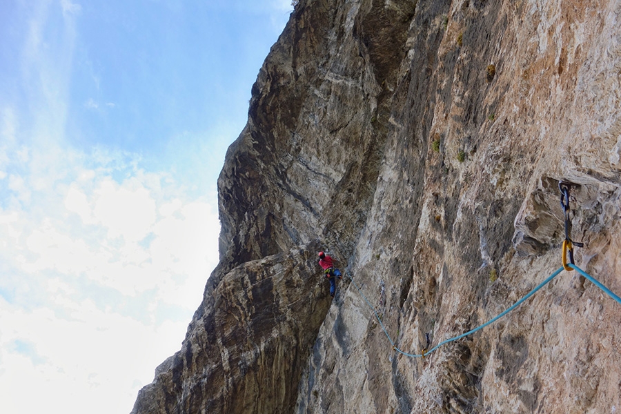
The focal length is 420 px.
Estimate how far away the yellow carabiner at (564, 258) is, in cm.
457.8
